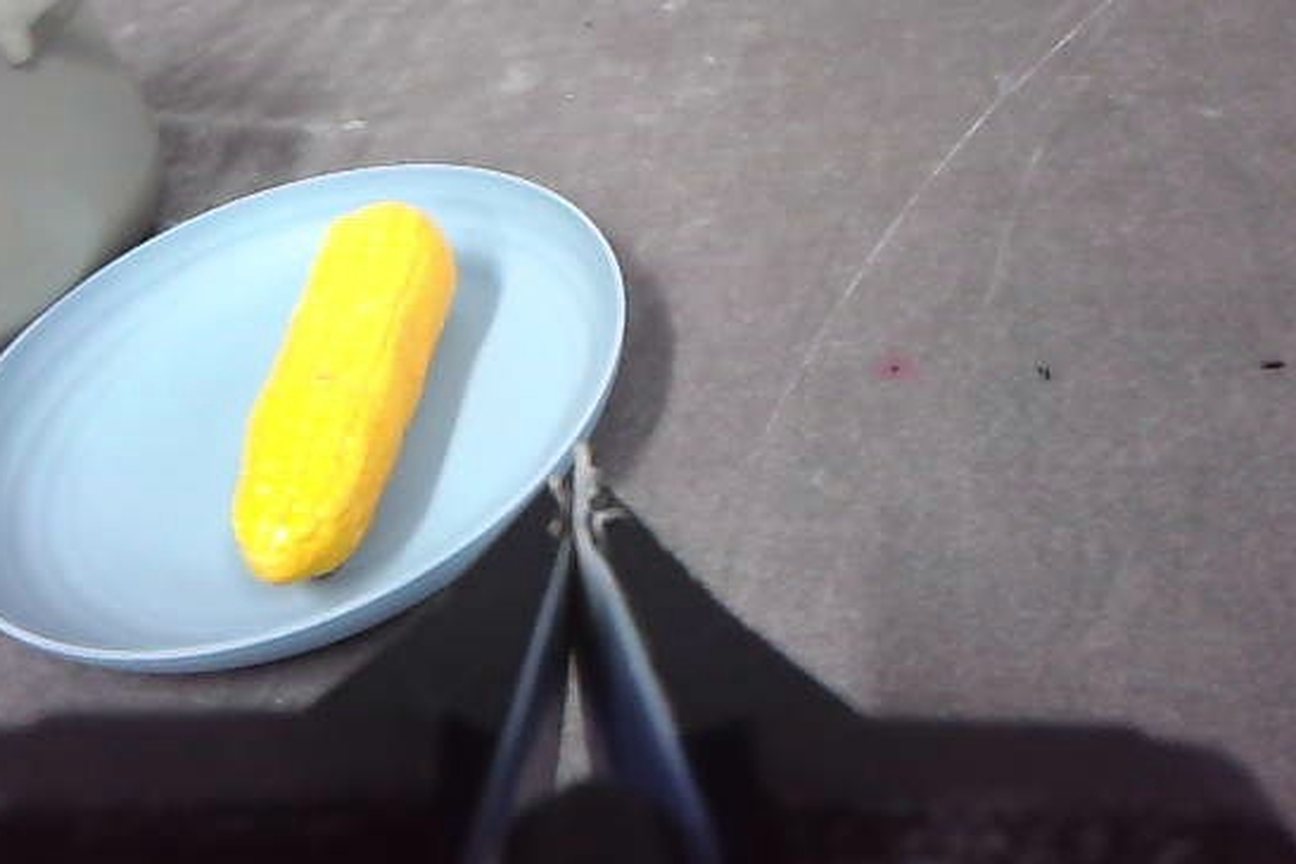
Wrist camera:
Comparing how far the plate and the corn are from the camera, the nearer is the corn.
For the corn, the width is 40 millimeters.
